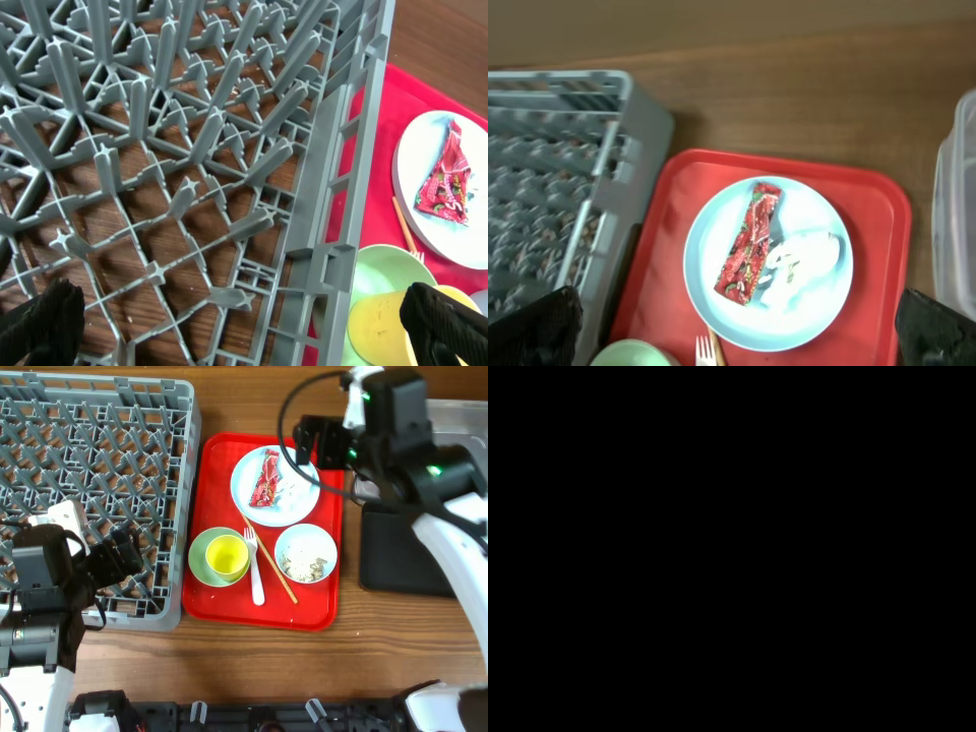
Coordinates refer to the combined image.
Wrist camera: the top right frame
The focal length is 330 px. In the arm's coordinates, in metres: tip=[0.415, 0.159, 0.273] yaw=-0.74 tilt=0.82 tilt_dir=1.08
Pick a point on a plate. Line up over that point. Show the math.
Plate: at (720, 295)
Spot straight below the gripper: (806, 304)
Error right in the picture: about -0.092 m
Error up in the picture: about 0.009 m
Picture right, in the arm's axes = (cos(yaw), sin(yaw)) = (cos(-0.74), sin(-0.74)) = (0.738, -0.674)
Picture up, in the arm's axes = (-sin(yaw), cos(yaw)) = (0.674, 0.738)
Move = error right * picture right + error up * picture up = -0.092 * (0.738, -0.674) + 0.009 * (0.674, 0.738) = (-0.062, 0.069) m
Target = tip + move = (0.415, 0.159) + (-0.062, 0.069) = (0.353, 0.228) m
Distance to move = sqrt((-0.062)^2 + 0.069^2) = 0.093 m
Lined up before the move (within 0.02 m)? 0.093 >= 0.02, so no
